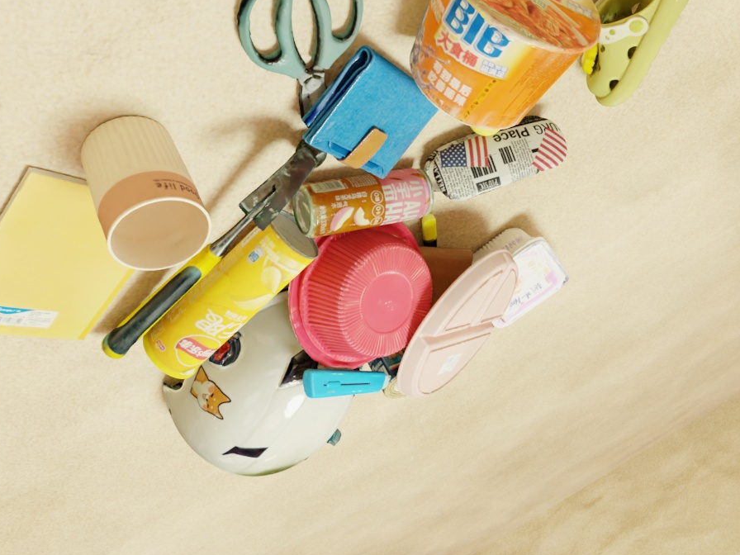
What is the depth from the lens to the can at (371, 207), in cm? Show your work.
Edge pixels: (293, 213), (431, 189)
True size across the view: about 15.1 cm
Size in pixels = sqrt((431 - 293)^2 + (213 - 189)^2) = 140 px
Focal length: about 760 px
Depth = focal length * true size / size in pixels = 760 * 15.1 / 140 = 82.0 cm
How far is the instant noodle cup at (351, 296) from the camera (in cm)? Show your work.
Edge pixels: (357, 230), (357, 368)
True size across the view: about 16.0 cm
Size in pixels = 368 - 230 = 138 px
Depth = focal length * true size / size in pixels = 760 * 16.0 / 138 = 88.1 cm
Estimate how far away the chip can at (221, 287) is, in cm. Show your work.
Edge pixels: (156, 365), (299, 228)
True size across the view: about 21.6 cm
Size in pixels = sqrt((299 - 156)^2 + (365 - 228)^2) = 198 px
Depth = focal length * true size / size in pixels = 760 * 21.6 / 198 = 82.9 cm
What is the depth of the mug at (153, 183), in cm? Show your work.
Edge pixels: (119, 116), (171, 267)
True size across the view: about 13.7 cm
Size in pixels = sqrt((171 - 119)^2 + (267 - 116)^2) = 160 px
Depth = focal length * true size / size in pixels = 760 * 13.7 / 160 = 65.1 cm
